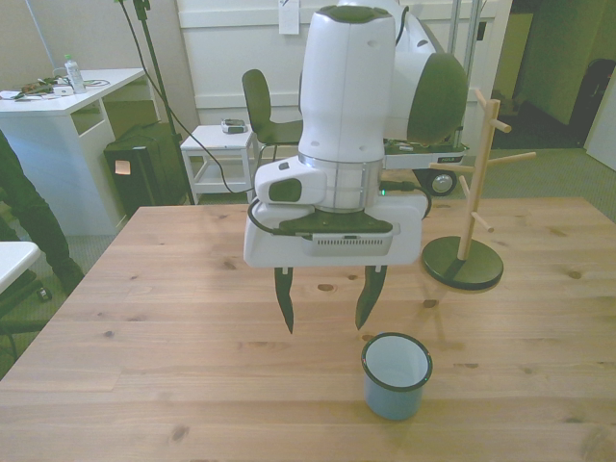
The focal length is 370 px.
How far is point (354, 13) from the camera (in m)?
0.31
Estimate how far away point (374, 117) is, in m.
0.34
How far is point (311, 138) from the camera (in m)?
0.35
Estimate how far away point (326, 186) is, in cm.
35.7
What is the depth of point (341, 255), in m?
0.42
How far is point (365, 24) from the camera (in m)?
0.31
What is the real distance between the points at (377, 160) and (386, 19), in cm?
12.1
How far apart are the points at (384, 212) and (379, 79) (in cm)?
13.7
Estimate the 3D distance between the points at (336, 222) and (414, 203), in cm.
8.7
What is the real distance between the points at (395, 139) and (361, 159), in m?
0.10
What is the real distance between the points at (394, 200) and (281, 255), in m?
0.14
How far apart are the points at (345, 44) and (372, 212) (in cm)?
16.7
